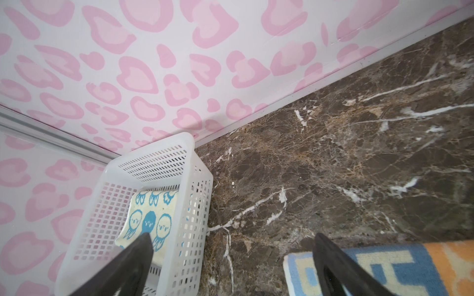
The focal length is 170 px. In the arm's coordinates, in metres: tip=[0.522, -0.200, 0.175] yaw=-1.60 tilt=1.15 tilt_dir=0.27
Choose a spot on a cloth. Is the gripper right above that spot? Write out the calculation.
Cloth: pixel (423, 260)
Spot straight below the gripper: (298, 255)
Error right in the image ≈ 0.106 m
Error up in the image ≈ -0.007 m
Image right, in the arm's axes = (cos(yaw), sin(yaw)) = (cos(-1.60), sin(-1.60)) = (-0.029, -1.000)
Image up, in the arm's axes = (-sin(yaw), cos(yaw)) = (1.000, -0.029)
Move = error right × image right + error up × image up = 0.106 × (-0.029, -1.000) + (-0.007) × (1.000, -0.029) = (-0.010, -0.106) m
New position = tip + move = (0.522, -0.200) + (-0.010, -0.106) = (0.512, -0.306) m
Length of the move = √((-0.010)² + (-0.106)²) = 0.106 m
Lined up (within 0.02 m)? 0.106 ≥ 0.02, so no
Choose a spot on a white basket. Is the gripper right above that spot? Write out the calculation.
White basket: pixel (163, 165)
Spot straight below the gripper: (298, 255)
Error right in the image ≈ -0.246 m
Error up in the image ≈ 0.168 m
Image right, in the arm's axes = (cos(yaw), sin(yaw)) = (cos(-1.60), sin(-1.60)) = (-0.029, -1.000)
Image up, in the arm's axes = (-sin(yaw), cos(yaw)) = (1.000, -0.029)
Move = error right × image right + error up × image up = -0.246 × (-0.029, -1.000) + 0.168 × (1.000, -0.029) = (0.175, 0.241) m
New position = tip + move = (0.522, -0.200) + (0.175, 0.241) = (0.697, 0.041) m
Length of the move = √(0.175² + 0.241²) = 0.298 m
Lined up (within 0.02 m)? 0.298 ≥ 0.02, so no
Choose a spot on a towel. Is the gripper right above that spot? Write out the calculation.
Towel: pixel (152, 205)
Spot straight below the gripper: (298, 255)
Error right in the image ≈ -0.308 m
Error up in the image ≈ 0.105 m
Image right, in the arm's axes = (cos(yaw), sin(yaw)) = (cos(-1.60), sin(-1.60)) = (-0.029, -1.000)
Image up, in the arm's axes = (-sin(yaw), cos(yaw)) = (1.000, -0.029)
Move = error right × image right + error up × image up = -0.308 × (-0.029, -1.000) + 0.105 × (1.000, -0.029) = (0.114, 0.305) m
New position = tip + move = (0.522, -0.200) + (0.114, 0.305) = (0.636, 0.105) m
Length of the move = √(0.114² + 0.305²) = 0.326 m
Lined up (within 0.02 m)? 0.326 ≥ 0.02, so no
